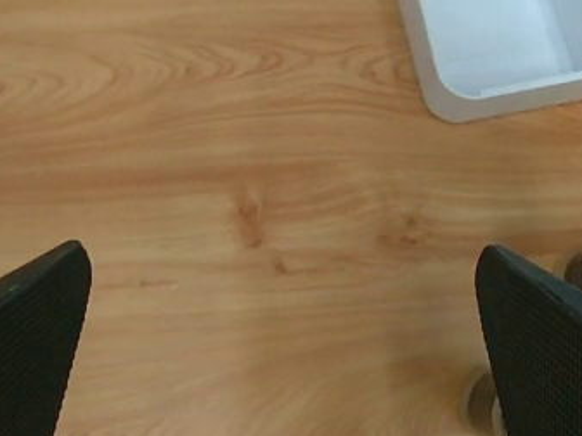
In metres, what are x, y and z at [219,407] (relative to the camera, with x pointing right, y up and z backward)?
(-0.038, -0.100, -0.366)

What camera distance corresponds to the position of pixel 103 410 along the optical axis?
1.200 feet

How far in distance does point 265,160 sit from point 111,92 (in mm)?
102

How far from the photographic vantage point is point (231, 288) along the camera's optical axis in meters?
0.378

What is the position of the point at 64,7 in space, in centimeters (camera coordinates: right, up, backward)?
(-14.1, 13.1, -41.0)

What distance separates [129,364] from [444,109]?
0.224 metres

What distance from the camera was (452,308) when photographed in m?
0.376

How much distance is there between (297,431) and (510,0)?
0.928 feet

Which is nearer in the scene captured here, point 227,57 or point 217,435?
point 217,435

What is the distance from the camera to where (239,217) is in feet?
1.265

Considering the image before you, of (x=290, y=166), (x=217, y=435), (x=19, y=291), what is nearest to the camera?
(x=19, y=291)

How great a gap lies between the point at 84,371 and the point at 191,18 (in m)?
0.215

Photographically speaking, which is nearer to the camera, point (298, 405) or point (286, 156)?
point (298, 405)

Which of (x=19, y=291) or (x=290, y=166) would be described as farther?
(x=290, y=166)

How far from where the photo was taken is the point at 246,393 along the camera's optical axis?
1.206ft

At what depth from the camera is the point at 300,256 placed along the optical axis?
382 mm

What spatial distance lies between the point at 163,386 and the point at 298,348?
75mm

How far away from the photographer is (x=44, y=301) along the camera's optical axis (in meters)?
0.123

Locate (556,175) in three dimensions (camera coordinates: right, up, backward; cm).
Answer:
(15.4, 2.5, -39.1)

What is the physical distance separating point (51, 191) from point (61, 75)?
0.072 meters

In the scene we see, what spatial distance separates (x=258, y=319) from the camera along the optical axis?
375mm

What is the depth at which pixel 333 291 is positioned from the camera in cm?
37.8

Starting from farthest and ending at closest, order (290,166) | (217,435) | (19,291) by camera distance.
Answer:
(290,166) > (217,435) > (19,291)
